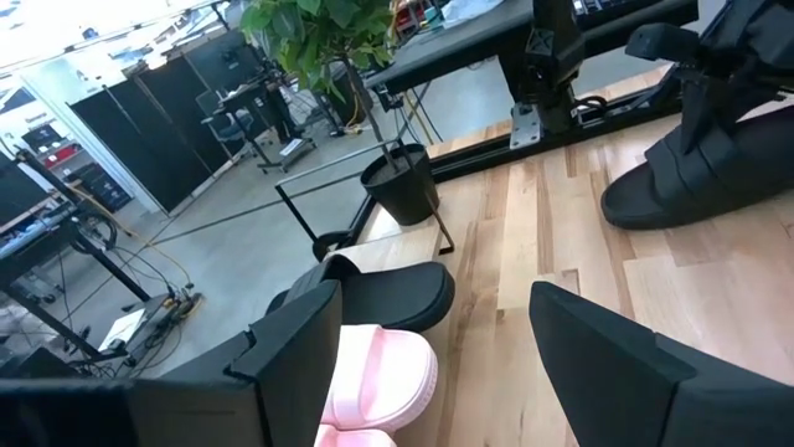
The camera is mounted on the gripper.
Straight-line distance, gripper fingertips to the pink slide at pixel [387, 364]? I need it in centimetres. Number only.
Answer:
28
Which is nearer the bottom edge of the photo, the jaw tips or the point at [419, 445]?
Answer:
the point at [419, 445]
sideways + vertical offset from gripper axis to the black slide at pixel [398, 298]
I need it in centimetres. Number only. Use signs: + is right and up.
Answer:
(-1, -20)
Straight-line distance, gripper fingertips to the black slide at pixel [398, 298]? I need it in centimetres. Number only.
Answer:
39
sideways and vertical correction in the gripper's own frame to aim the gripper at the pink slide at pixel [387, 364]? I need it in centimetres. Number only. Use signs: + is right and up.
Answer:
(-2, -19)
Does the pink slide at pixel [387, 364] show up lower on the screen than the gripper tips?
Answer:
yes
